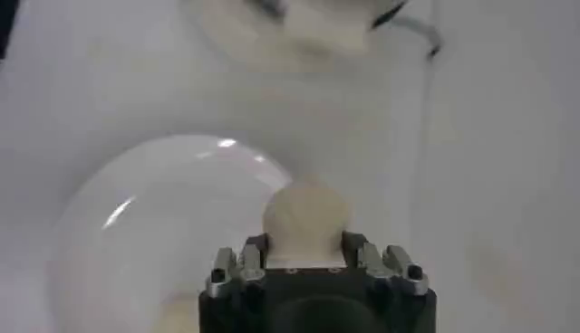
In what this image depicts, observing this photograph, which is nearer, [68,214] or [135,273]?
[68,214]

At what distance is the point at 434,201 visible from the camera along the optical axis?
523 mm

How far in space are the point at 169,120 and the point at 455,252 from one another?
0.526 metres

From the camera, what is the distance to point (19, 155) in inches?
12.69

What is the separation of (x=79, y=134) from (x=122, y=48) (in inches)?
4.70

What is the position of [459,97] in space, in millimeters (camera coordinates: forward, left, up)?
(564, -323, 141)

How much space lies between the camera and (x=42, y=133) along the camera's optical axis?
0.331 m

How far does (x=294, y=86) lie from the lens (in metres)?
0.445

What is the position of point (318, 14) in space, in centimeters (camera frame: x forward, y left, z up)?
(23.9, -2.1, 12.7)

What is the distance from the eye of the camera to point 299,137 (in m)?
0.442

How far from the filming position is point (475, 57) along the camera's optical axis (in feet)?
1.923

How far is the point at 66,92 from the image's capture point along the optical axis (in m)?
0.343

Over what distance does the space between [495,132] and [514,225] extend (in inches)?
7.60

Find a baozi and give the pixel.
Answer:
(306, 217)

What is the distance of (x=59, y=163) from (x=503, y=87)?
778 mm

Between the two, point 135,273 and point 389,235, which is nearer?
point 135,273

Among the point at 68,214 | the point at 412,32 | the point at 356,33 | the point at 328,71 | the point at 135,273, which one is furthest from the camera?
the point at 412,32

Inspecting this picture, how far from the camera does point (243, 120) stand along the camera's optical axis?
0.414 meters
